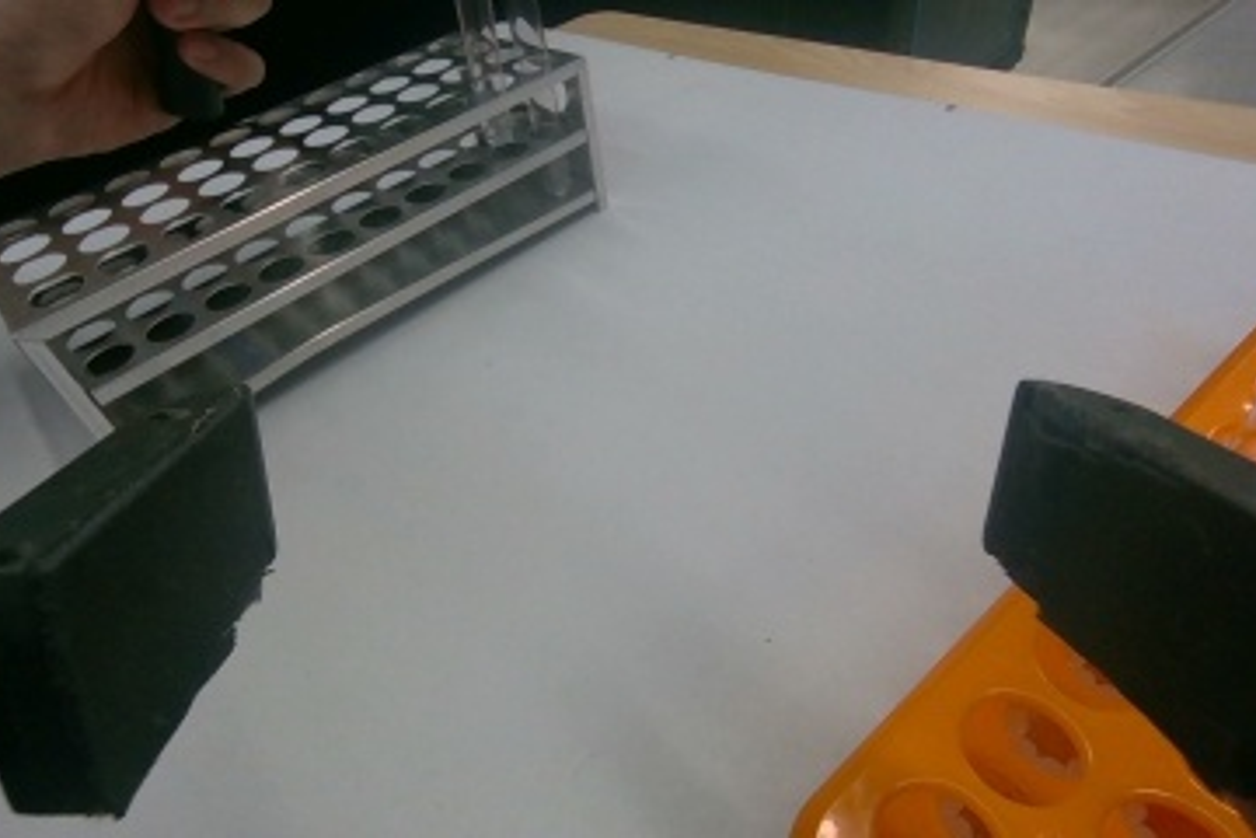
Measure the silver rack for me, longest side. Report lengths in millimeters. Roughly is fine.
It comes to about 241 millimetres.
